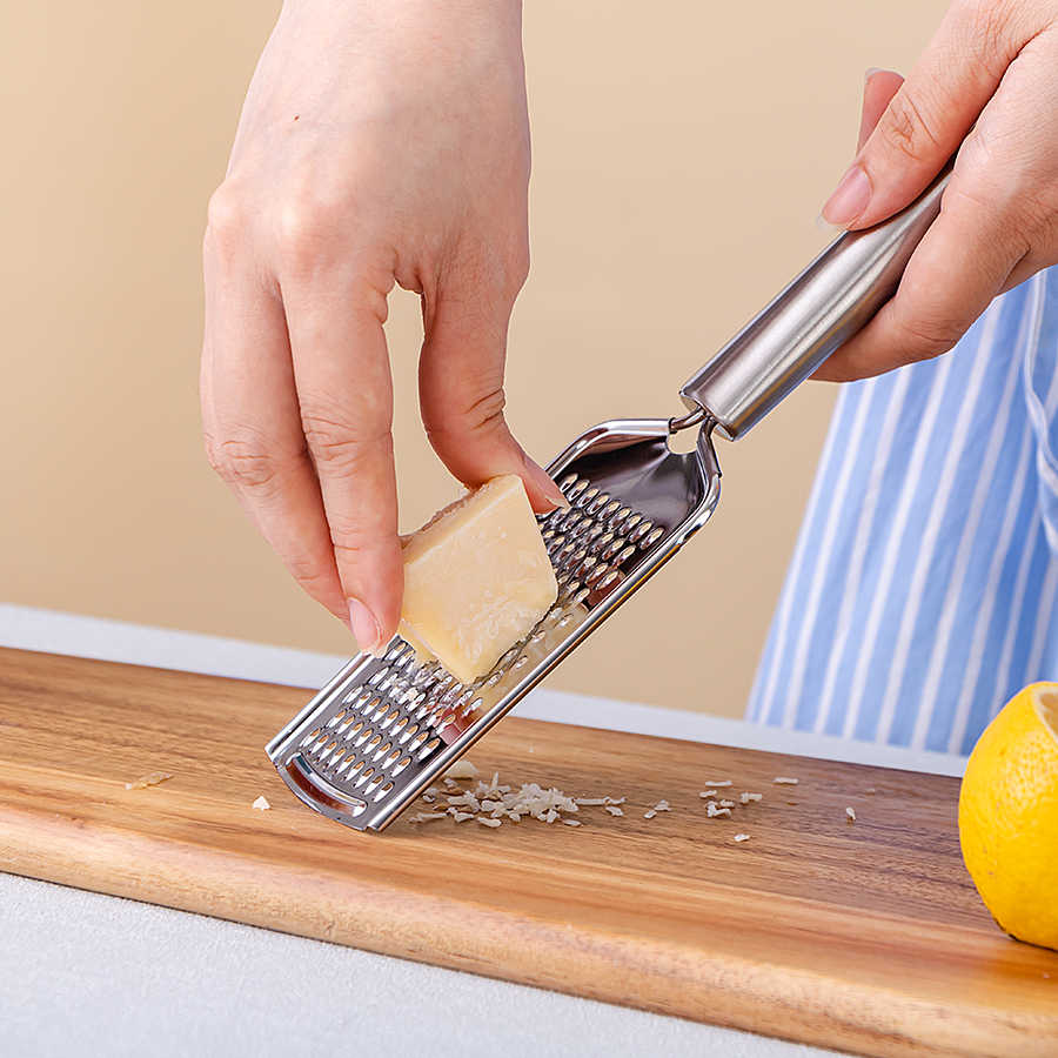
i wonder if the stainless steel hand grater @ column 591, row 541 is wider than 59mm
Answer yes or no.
no
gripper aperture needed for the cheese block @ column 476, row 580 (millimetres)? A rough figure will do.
approximately 34mm
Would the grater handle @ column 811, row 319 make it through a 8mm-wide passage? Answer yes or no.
no
